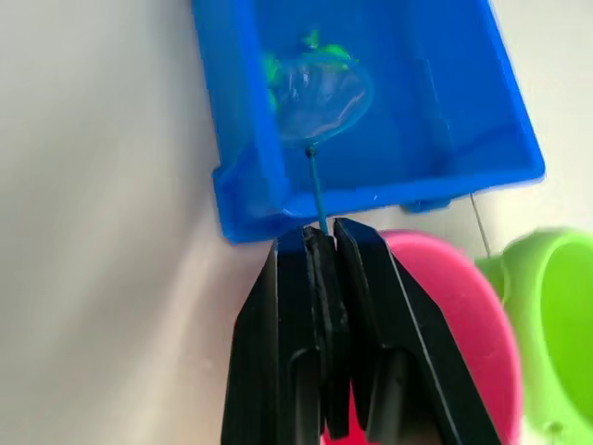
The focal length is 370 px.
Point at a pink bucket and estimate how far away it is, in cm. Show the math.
Location: (447, 275)
Opposite edges: (420, 232), (522, 407)
Size in pixels = sqrt((522 - 420)^2 + (407 - 232)^2) = 203 px
Real size: about 10.4 cm
Depth = focal length * real size / size in pixels = 370 * 10.4 / 203 = 19.0 cm
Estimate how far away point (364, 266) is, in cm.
6.7
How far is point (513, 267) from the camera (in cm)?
23.5
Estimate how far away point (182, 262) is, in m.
0.219
